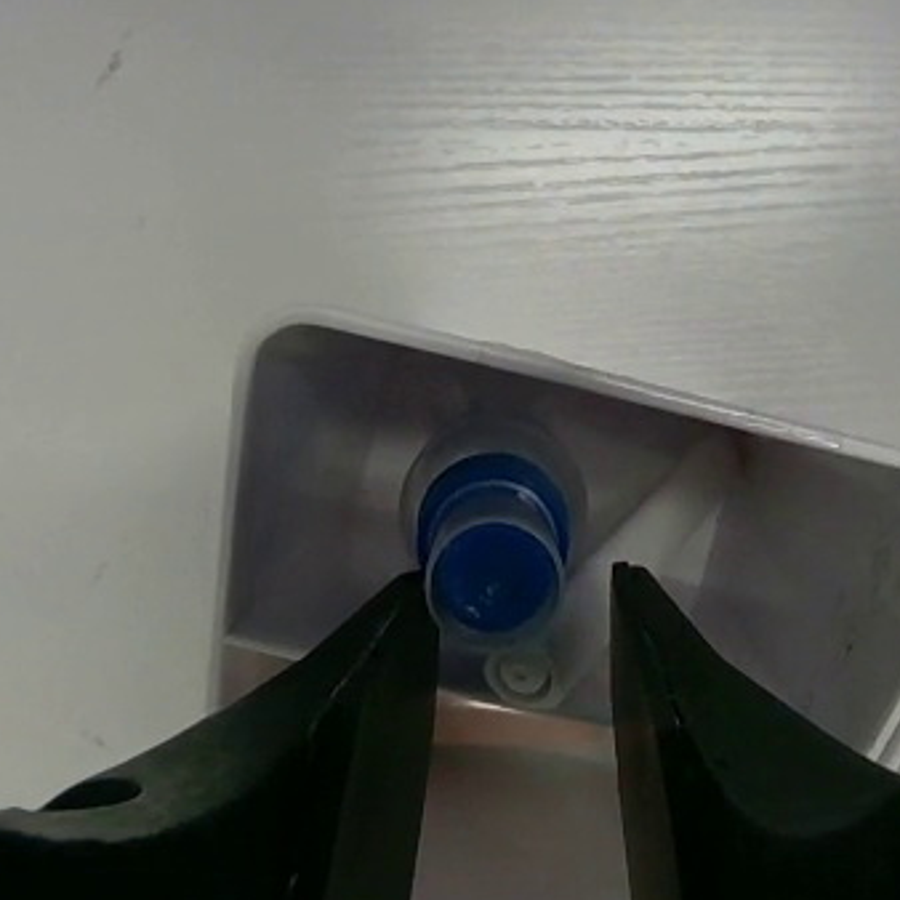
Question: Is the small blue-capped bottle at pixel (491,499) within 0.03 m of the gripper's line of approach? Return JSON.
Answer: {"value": true}

